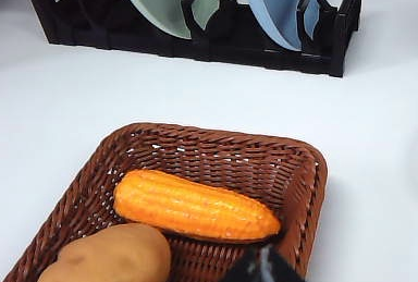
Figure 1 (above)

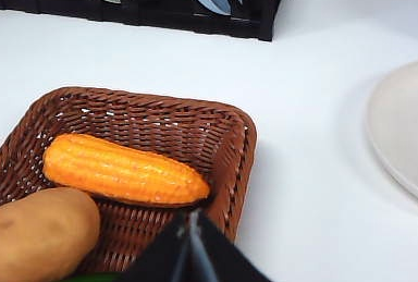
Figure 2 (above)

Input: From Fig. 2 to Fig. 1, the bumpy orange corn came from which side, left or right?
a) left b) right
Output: a
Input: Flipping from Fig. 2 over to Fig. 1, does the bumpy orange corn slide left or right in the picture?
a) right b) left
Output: a
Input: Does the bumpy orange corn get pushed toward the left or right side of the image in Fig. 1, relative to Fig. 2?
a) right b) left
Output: a
